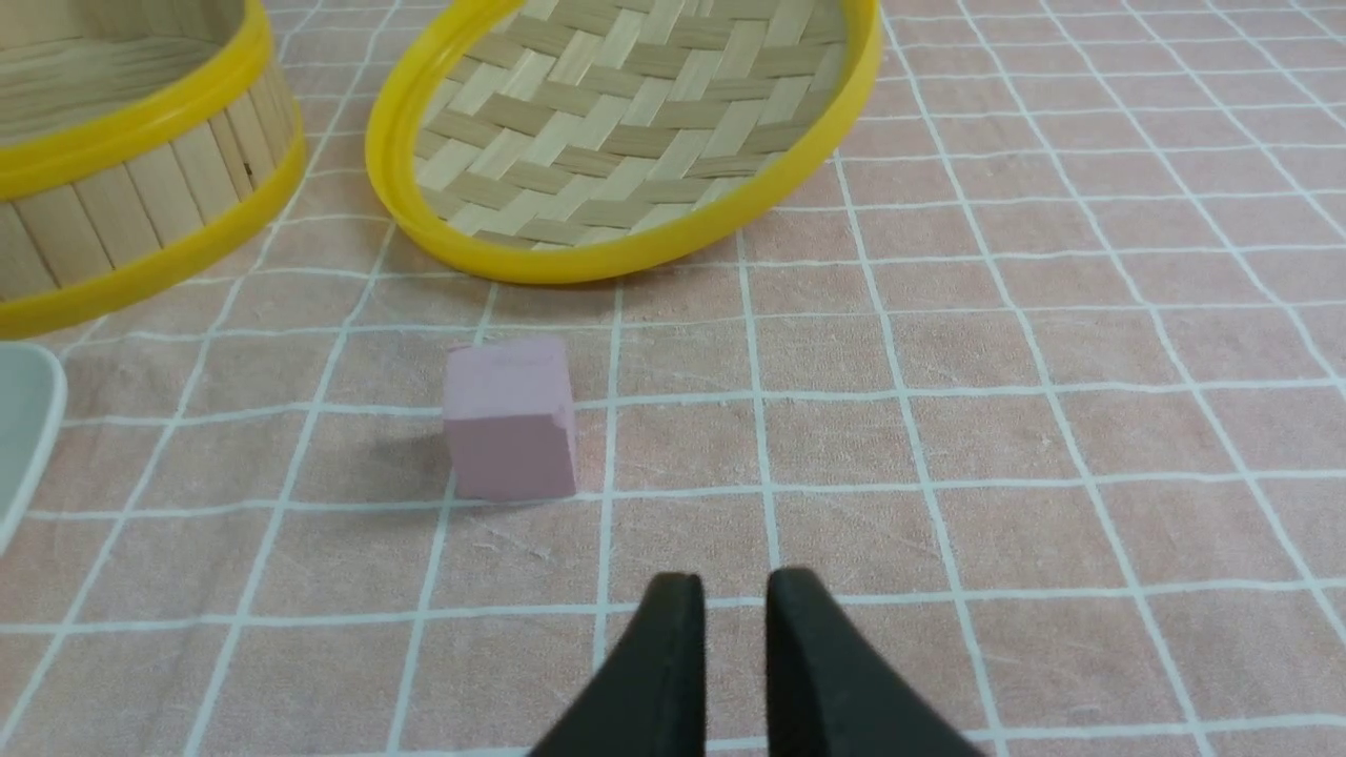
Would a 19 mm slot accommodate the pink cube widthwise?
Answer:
Nope.
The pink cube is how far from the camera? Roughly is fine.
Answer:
276 mm.
